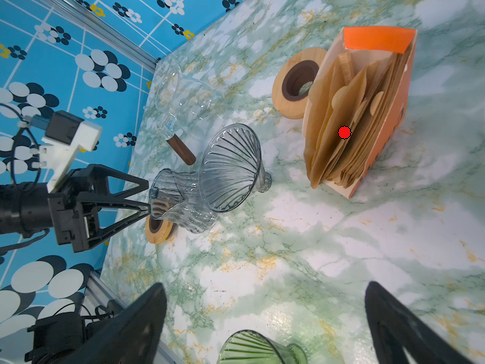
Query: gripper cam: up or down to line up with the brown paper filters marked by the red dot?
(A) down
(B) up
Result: B
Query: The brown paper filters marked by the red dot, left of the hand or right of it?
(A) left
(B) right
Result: B
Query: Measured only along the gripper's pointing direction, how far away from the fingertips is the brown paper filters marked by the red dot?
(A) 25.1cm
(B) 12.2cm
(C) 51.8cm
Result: B
